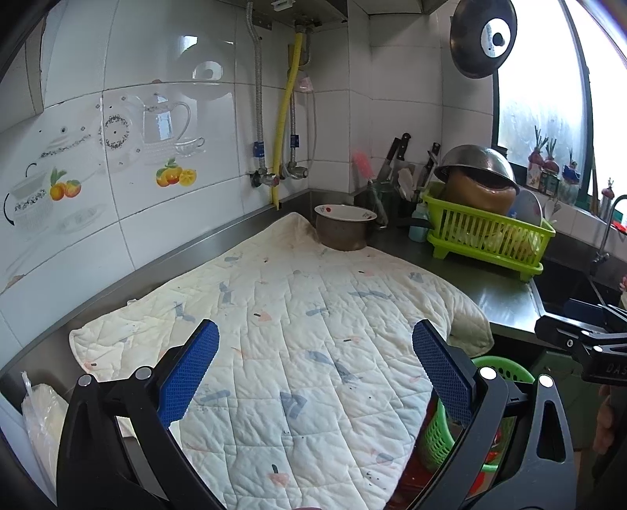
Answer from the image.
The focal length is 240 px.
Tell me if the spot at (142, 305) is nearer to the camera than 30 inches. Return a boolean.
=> true
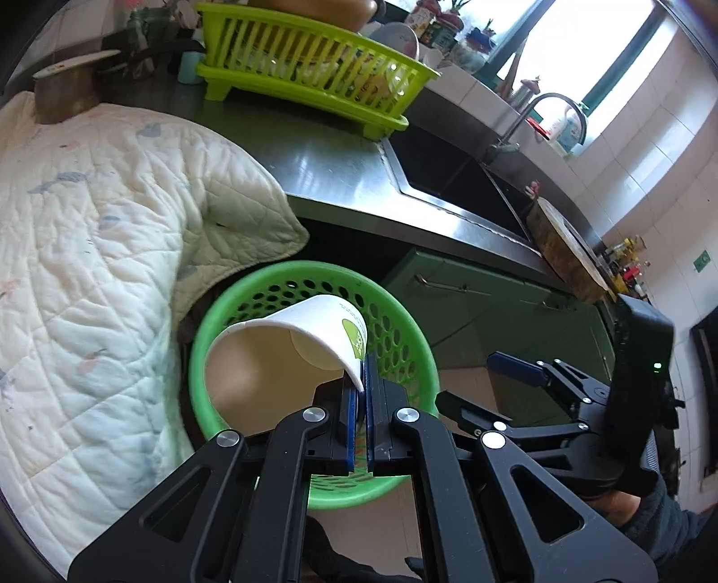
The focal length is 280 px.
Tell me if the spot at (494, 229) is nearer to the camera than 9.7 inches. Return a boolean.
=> false
